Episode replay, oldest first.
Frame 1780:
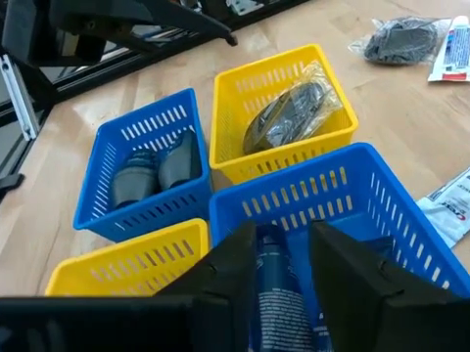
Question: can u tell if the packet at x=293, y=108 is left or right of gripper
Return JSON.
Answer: {"result": "right"}

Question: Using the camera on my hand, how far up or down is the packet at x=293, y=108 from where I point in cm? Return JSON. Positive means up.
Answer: {"up_cm": 1.5}

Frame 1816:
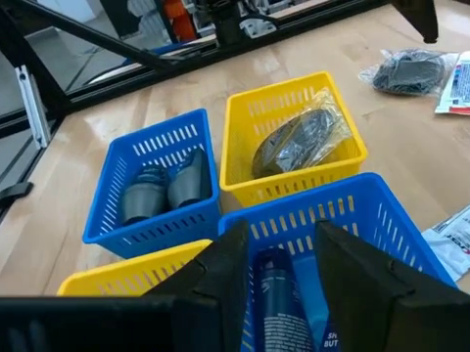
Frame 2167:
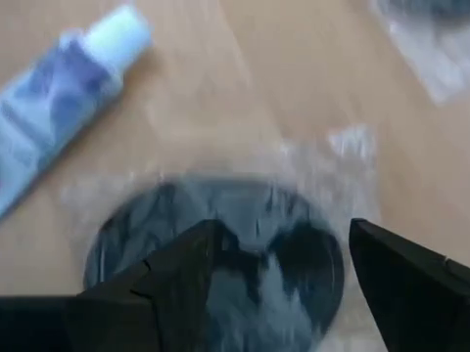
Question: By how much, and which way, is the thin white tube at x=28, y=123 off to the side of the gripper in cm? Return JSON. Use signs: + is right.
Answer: {"right_cm": -8.7}

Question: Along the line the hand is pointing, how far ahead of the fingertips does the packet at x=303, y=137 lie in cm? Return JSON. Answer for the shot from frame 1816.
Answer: {"result_cm": 18.4}

